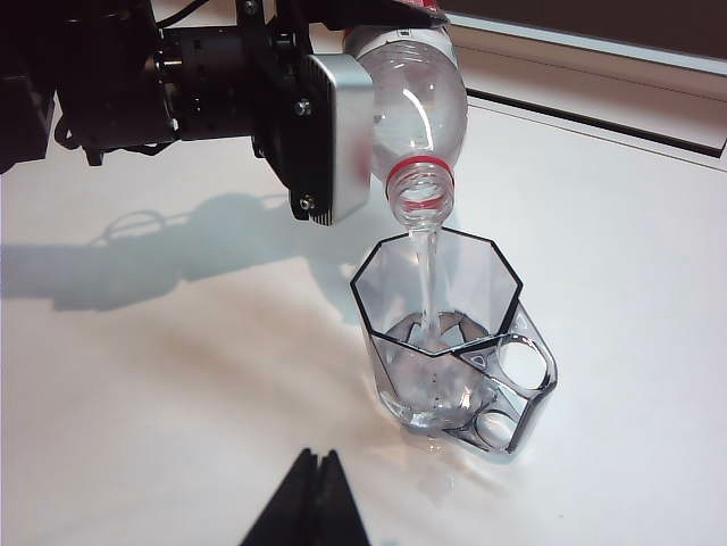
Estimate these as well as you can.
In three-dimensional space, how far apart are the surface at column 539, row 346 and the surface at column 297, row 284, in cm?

Roughly 21.0 cm in a straight line.

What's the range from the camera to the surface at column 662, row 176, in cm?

About 43.6 cm from the camera.

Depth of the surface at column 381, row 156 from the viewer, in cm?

About 24.4 cm.

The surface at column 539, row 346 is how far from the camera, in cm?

I'd say 22.8 cm.

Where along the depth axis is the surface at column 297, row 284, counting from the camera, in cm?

It's roughly 39.2 cm from the lens.

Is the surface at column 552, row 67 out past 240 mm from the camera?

yes

